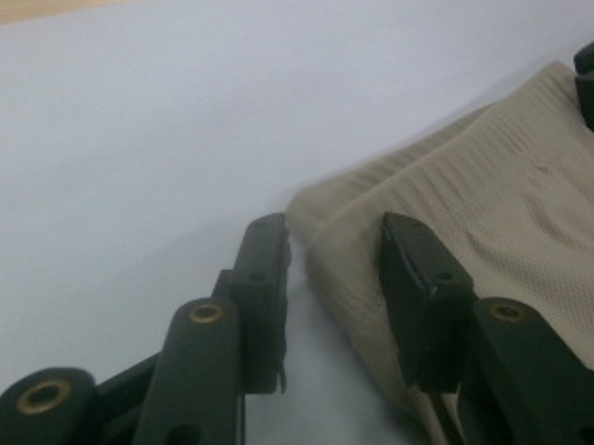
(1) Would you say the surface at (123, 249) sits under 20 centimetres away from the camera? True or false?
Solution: True
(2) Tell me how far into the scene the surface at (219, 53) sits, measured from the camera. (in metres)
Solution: 0.165 metres
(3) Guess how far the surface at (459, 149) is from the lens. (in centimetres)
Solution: 13.1 centimetres
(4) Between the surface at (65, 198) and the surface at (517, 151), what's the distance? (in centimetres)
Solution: 14.9 centimetres
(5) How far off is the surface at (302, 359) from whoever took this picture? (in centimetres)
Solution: 10.6 centimetres
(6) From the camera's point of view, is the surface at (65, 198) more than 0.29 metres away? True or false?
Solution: False
